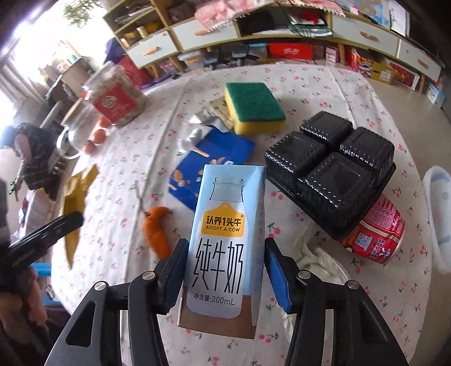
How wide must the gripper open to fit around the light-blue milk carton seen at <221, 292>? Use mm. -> around 46mm
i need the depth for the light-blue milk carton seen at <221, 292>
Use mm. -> around 89mm
